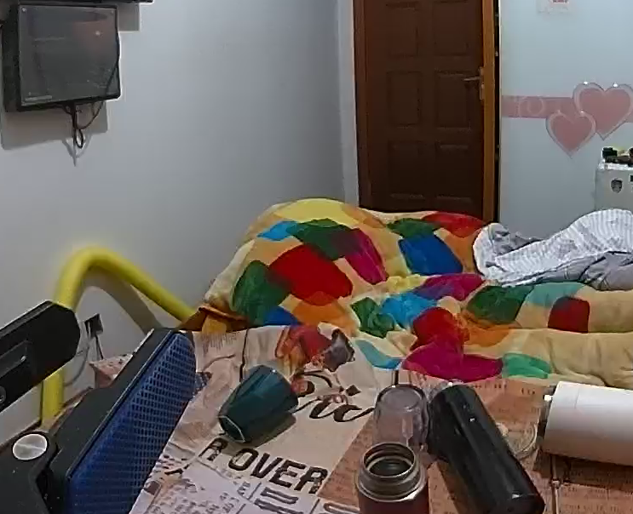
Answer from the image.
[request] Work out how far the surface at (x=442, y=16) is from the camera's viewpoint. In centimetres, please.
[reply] 270.5 cm
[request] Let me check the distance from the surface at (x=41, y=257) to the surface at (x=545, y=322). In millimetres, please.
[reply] 1344 mm
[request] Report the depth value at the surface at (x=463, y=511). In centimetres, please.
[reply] 47.5 cm
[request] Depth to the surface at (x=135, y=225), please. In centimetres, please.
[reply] 177.1 cm
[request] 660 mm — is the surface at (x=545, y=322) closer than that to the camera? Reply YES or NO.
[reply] NO
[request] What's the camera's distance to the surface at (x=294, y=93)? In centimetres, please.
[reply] 265.8 cm
